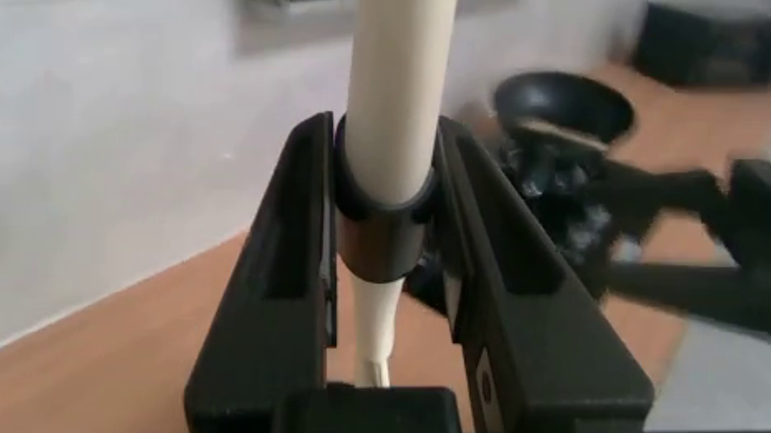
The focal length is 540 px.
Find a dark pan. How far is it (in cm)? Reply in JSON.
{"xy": [562, 105], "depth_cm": 107.3}
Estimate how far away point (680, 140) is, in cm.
120.6
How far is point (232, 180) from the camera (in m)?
0.849
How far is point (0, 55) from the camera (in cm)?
56.1
